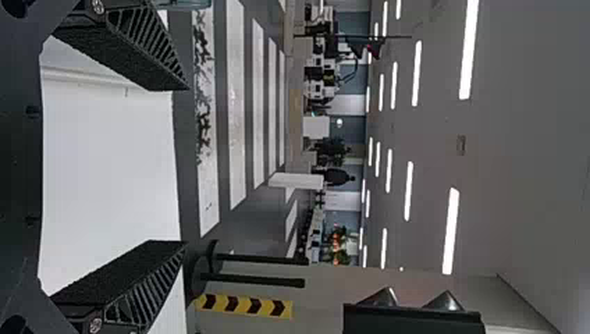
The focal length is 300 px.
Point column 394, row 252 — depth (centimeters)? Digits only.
738.4
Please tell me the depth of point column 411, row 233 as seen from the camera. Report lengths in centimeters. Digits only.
601.0
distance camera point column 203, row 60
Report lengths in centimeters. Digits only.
247.1
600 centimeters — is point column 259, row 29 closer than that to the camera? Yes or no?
yes
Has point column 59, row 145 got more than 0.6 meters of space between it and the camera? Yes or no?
no
